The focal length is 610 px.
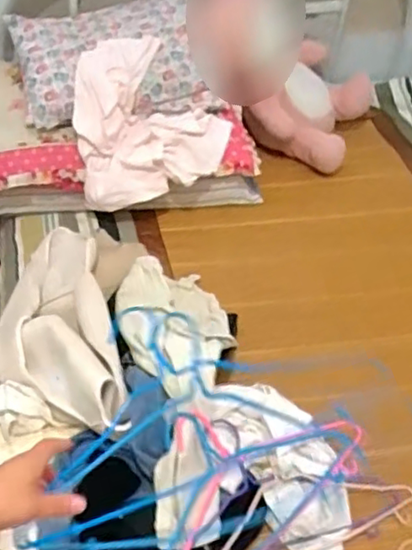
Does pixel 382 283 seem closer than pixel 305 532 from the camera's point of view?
No

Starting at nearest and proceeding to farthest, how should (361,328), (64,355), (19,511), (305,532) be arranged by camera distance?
1. (19,511)
2. (305,532)
3. (64,355)
4. (361,328)

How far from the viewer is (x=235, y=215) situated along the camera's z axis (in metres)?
1.554

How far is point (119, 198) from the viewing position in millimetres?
1455

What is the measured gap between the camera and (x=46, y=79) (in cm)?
139.4

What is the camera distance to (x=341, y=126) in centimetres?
184.2

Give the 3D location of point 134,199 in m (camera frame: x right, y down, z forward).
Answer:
(-0.172, -0.179, 1.450)

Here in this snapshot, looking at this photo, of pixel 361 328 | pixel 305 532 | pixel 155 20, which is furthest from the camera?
pixel 155 20

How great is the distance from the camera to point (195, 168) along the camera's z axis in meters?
1.438

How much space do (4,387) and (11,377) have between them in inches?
0.97

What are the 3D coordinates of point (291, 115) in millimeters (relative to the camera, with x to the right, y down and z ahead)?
(229, -437, 1728)

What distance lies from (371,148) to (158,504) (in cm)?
124.3

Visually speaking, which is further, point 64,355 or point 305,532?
point 64,355

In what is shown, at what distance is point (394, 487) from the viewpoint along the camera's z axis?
1070 mm

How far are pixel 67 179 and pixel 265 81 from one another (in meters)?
0.777

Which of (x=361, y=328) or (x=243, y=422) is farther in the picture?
(x=361, y=328)

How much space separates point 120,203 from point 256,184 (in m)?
0.354

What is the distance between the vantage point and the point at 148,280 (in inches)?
50.94

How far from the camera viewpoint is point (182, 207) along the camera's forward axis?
5.081 ft

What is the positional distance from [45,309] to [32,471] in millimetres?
697

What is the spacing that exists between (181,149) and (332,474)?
0.790 m

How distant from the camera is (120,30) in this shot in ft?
4.797

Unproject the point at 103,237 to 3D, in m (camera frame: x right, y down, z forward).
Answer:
(-0.243, -0.088, 1.428)
